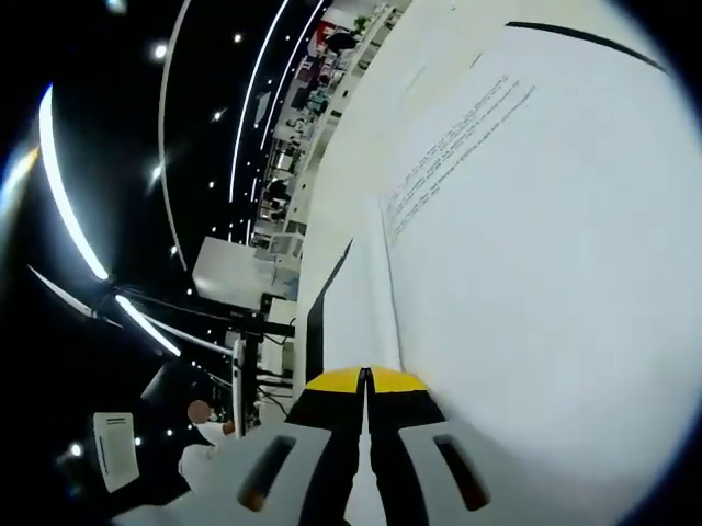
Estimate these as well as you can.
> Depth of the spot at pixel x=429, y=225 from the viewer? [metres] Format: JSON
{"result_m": 0.119}
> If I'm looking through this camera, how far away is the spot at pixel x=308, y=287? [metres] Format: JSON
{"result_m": 0.471}
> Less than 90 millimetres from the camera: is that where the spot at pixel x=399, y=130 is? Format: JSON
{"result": false}
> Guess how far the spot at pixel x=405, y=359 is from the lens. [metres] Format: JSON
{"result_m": 0.113}
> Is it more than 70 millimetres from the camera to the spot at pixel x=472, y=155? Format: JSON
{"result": true}
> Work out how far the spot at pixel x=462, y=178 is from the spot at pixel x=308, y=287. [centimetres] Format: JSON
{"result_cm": 41.1}
